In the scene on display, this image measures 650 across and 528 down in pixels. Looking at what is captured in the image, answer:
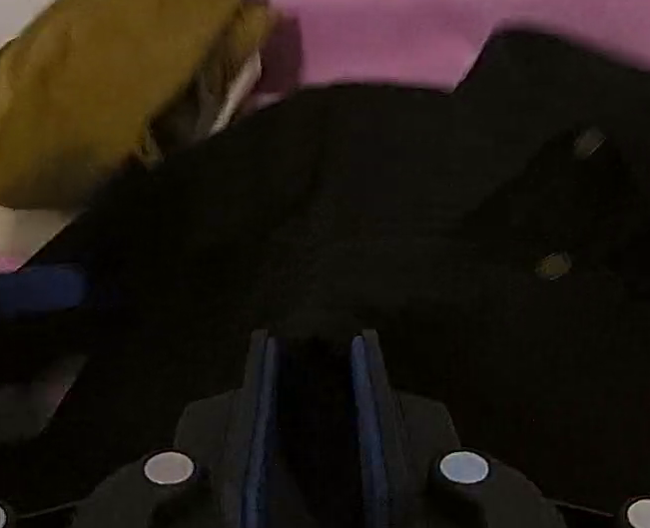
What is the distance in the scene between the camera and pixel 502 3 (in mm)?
332

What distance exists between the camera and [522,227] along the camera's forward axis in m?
0.244

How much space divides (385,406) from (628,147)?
19.8 cm

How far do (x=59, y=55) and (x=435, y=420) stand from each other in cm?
38.0

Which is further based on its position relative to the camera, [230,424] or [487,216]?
[487,216]

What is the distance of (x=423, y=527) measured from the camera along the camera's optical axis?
73 mm

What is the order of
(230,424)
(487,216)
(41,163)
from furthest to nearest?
1. (41,163)
2. (487,216)
3. (230,424)

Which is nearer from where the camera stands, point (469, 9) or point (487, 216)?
point (487, 216)

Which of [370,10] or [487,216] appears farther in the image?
[370,10]

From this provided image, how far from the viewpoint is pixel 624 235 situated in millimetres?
219

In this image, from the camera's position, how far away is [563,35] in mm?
292

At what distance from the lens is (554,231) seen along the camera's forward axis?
0.780ft

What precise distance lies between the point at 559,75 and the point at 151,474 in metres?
0.274

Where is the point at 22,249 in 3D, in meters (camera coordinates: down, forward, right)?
(-0.006, 0.381, -0.205)

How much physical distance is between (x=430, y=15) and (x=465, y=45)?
30mm

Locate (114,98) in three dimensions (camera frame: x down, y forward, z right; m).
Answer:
(-0.097, 0.341, -0.126)

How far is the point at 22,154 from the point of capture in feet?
1.124

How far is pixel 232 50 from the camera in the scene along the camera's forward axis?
1.236 feet

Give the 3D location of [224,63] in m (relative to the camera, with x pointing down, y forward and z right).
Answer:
(-0.127, 0.373, -0.064)

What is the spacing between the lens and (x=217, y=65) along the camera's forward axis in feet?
1.203

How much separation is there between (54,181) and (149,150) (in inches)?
2.52

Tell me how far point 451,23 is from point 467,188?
0.148 metres

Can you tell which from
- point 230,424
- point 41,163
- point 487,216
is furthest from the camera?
point 41,163
